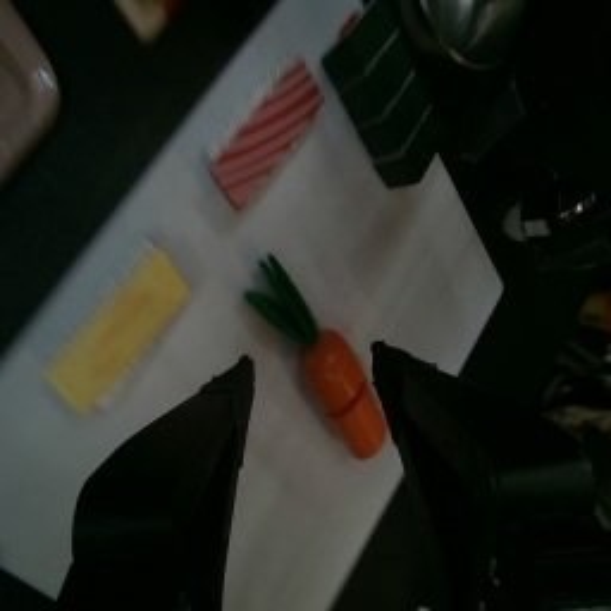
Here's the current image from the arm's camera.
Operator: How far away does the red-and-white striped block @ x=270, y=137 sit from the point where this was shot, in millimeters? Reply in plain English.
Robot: Relative to the camera, the red-and-white striped block @ x=270, y=137 sits at a depth of 204 mm.
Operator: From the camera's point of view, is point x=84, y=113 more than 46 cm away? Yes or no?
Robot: No.
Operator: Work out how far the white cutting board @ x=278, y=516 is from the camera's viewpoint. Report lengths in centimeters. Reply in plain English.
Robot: The z-distance from the camera to the white cutting board @ x=278, y=516 is 27.7 cm.
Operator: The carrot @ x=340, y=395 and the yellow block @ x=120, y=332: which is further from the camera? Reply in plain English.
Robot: Between the yellow block @ x=120, y=332 and the carrot @ x=340, y=395, the one that lies farther from the camera is the carrot.
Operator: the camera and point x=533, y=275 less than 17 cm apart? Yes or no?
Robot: No.
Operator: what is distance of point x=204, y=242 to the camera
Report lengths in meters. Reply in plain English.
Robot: From where the picture was taken, point x=204, y=242 is about 0.230 m away.
